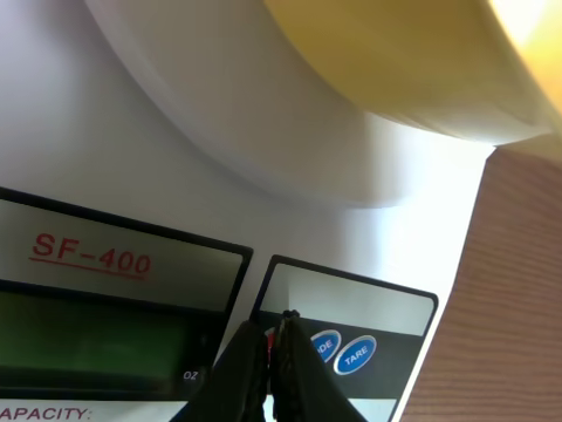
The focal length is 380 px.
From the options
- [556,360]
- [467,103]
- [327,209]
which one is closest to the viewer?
[467,103]

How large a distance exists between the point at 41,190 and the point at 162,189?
0.022m

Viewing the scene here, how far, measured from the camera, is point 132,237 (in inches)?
3.12

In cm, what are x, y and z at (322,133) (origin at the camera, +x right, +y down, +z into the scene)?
(0.9, -1.7, 8.5)

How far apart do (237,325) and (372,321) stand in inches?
1.77

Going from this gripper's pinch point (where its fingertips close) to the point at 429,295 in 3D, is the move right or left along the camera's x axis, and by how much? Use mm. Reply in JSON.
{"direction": "right", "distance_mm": 52}

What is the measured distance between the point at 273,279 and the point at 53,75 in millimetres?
65

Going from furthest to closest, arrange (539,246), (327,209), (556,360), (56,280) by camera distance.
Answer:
(556,360), (539,246), (327,209), (56,280)

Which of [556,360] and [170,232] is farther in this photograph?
[556,360]

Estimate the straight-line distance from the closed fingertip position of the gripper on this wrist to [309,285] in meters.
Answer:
0.019

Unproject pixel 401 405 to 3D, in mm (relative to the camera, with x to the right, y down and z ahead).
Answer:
(42, 67, 132)

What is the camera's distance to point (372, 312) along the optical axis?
11.6 cm

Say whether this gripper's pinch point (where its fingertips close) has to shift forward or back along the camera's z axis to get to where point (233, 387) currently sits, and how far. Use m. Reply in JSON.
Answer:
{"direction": "back", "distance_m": 0.035}

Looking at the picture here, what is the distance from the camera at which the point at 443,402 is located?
0.560 feet

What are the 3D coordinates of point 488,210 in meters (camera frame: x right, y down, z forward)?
(0.093, 0.000, 0.172)

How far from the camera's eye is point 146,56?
6.8 centimetres

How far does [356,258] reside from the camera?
109mm

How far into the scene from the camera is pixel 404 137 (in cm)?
9.8

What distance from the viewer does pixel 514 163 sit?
179mm

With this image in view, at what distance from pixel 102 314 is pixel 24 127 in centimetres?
4.0

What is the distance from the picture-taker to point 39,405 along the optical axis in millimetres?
78

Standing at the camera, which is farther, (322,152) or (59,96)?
(322,152)

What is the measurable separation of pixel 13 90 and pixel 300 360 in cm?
7.1

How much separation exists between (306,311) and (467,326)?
0.352 feet

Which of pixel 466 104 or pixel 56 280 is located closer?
pixel 466 104

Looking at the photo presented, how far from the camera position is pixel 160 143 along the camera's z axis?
0.256 feet

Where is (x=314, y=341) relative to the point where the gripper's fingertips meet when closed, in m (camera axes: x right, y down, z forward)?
(0.012, 0.003, 0.013)
